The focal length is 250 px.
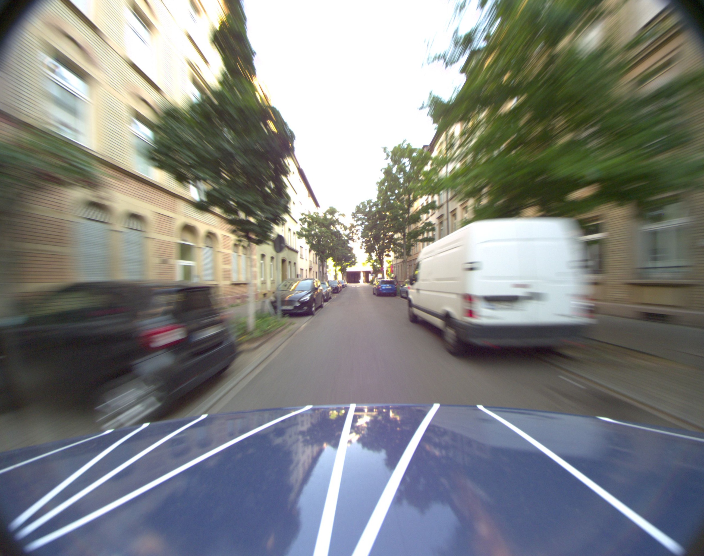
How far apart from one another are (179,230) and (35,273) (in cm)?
493

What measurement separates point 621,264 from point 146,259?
15.0m

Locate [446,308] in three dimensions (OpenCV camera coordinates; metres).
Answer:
(1.81, 0.54, 4.79)

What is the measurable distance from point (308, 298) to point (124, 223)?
20.5 ft

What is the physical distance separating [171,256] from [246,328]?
15.9 feet

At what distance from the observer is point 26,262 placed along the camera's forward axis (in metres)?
5.02

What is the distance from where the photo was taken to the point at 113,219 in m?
6.81

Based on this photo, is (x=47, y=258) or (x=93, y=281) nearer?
(x=47, y=258)

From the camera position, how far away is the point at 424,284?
6.45 m

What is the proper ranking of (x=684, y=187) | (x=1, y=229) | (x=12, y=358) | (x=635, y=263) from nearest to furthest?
1. (x=12, y=358)
2. (x=684, y=187)
3. (x=1, y=229)
4. (x=635, y=263)

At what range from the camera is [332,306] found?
48.5 ft

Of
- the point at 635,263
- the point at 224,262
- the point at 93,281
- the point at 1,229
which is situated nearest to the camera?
the point at 1,229

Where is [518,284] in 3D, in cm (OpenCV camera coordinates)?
(258, 6, 386)

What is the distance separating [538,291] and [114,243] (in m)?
10.0

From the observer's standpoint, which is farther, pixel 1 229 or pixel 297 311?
pixel 297 311

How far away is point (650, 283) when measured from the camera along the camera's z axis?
715 centimetres

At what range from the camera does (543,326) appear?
3.83 metres

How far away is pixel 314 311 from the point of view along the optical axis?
1089 centimetres

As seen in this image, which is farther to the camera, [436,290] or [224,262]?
[224,262]

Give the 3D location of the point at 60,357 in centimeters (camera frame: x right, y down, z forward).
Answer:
(-290, 76, 244)

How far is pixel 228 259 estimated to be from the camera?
12.9 metres

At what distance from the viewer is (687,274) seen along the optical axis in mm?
6241

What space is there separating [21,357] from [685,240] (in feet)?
42.5
